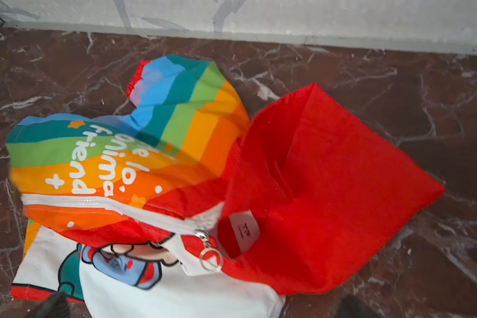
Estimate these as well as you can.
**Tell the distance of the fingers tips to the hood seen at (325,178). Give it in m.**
around 0.278 m

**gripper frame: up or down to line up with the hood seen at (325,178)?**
down

